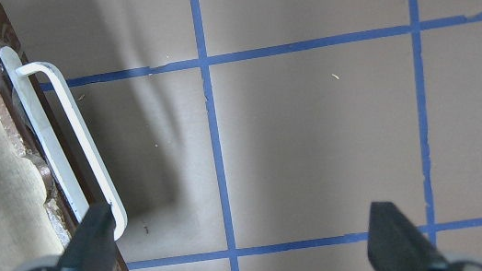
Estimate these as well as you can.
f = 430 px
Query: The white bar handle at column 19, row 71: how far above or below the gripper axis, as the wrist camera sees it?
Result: up by 2.8 cm
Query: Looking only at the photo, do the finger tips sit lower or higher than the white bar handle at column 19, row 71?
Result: lower
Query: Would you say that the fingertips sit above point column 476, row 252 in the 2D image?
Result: yes
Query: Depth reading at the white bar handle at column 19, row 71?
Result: around 35.5 cm
